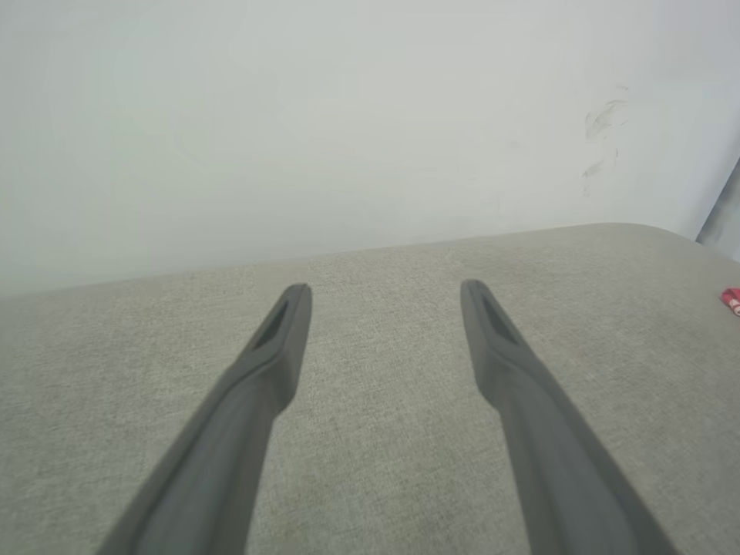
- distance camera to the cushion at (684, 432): 20 cm
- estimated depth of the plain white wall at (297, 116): 47 cm
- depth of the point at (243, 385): 7 cm
